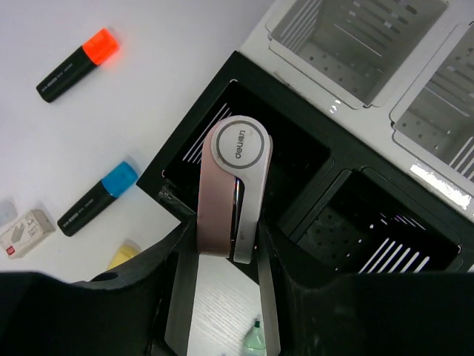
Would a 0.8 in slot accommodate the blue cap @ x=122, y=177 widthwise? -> No.
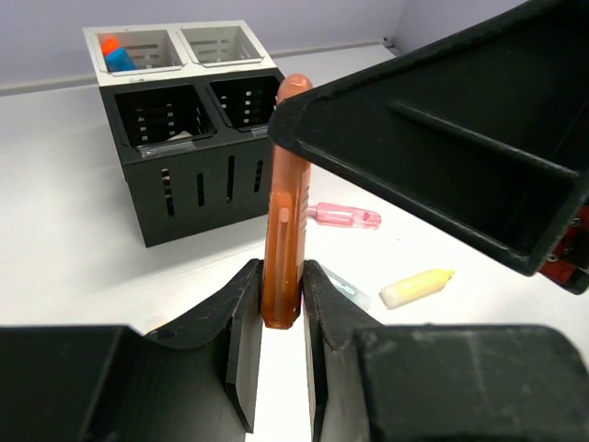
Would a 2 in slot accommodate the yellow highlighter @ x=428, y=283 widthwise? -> Yes.
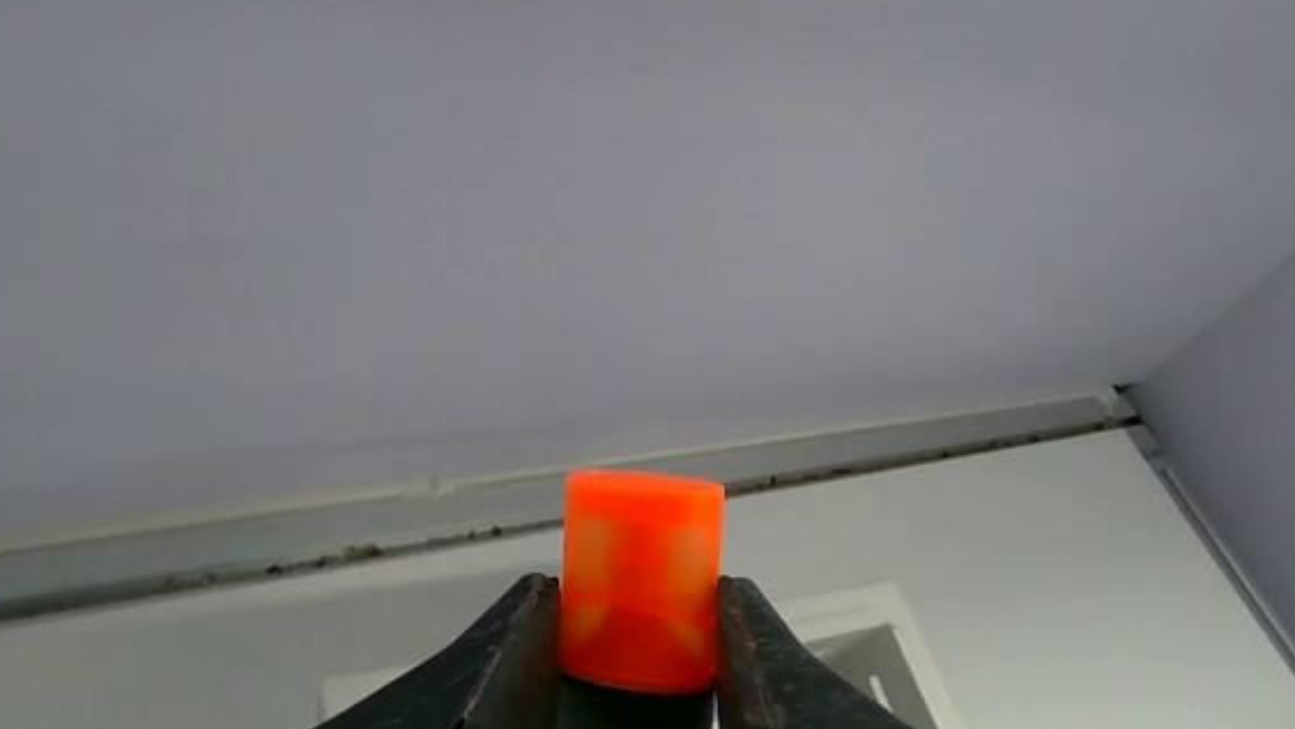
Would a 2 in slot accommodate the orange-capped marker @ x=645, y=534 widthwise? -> Yes.
